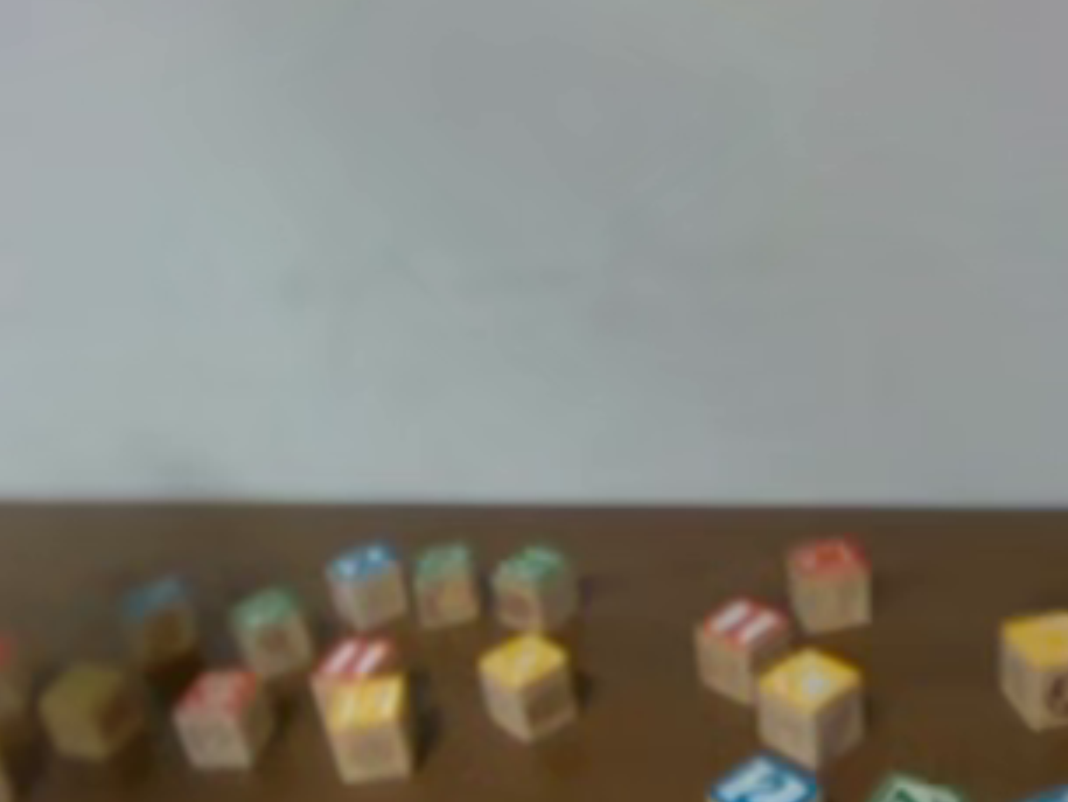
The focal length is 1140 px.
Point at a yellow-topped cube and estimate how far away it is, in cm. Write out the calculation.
Location: (1055, 677)
Edges: (1053, 614), (1053, 726)
Size in pixels = 726 - 614 = 112 px
Physical size ~ 4.4 cm
Depth = focal length * physical size / size in pixels = 1140 * 4.4 / 112 = 44.8 cm
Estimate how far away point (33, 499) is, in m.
0.84
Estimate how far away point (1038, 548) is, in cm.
56.0
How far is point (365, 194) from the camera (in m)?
0.63
